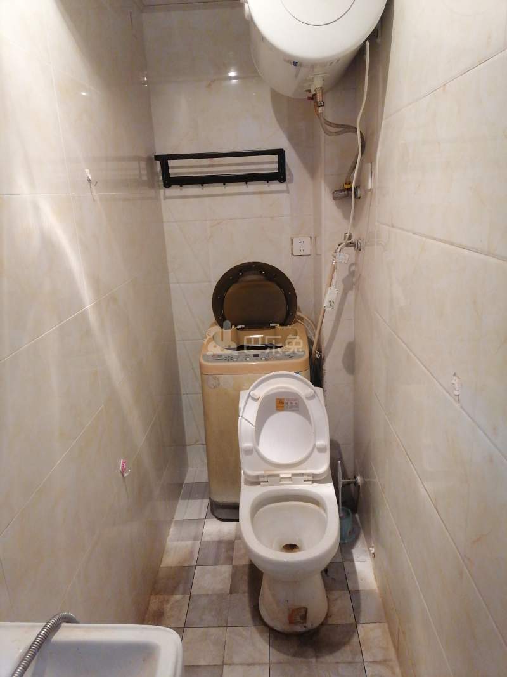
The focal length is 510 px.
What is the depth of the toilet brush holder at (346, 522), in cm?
217.8
